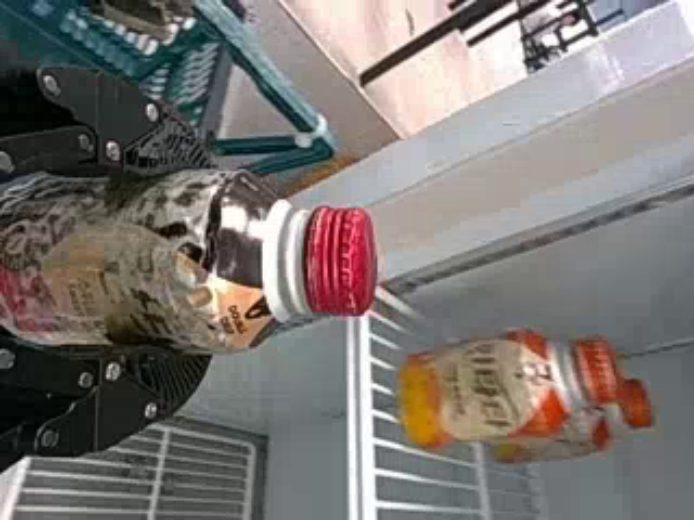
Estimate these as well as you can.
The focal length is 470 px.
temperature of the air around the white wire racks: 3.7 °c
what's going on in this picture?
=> a black gripper holds a red-capped bottle above white wire racks, with orange-capped bottles nearby and a teal crate at the top.
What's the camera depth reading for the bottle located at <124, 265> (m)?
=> 0.144 m
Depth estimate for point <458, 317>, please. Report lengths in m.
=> 0.399 m
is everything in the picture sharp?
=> no, the image is a bit soft and the orange-capped bottles look blurry.
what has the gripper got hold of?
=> it's holding a bottle with a red cap and a patterned label.
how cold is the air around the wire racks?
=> 3.7 °c
